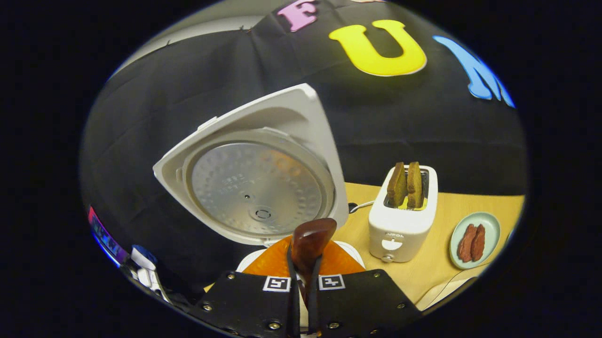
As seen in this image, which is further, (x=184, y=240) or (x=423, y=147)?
(x=184, y=240)

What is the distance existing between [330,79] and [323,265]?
581mm

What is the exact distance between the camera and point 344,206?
0.167m

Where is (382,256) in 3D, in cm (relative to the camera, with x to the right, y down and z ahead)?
(17.4, 20.5, 24.5)

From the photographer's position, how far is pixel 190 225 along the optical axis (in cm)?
65.3

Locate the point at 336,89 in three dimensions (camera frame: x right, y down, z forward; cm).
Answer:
(12.4, -33.5, 45.0)

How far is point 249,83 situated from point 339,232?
0.737 metres

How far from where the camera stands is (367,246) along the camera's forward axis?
12.44 inches

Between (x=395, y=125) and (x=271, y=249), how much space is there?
0.504 meters

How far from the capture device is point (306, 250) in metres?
0.087

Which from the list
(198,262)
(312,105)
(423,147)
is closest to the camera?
(312,105)

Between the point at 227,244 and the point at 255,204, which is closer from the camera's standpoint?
the point at 255,204

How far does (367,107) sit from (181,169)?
1.735 feet

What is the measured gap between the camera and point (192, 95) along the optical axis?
0.606 meters

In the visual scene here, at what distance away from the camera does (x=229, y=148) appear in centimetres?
12.5

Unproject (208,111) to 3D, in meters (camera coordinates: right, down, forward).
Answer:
(-0.493, -0.367, 0.623)

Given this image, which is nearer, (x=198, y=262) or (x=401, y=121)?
(x=401, y=121)

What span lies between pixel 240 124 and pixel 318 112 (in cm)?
6.3

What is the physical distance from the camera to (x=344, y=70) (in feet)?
1.283

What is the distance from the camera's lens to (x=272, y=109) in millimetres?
98

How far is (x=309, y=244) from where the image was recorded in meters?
0.086

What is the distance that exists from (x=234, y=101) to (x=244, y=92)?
69 mm

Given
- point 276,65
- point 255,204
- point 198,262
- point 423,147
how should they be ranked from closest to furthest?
1. point 255,204
2. point 423,147
3. point 276,65
4. point 198,262
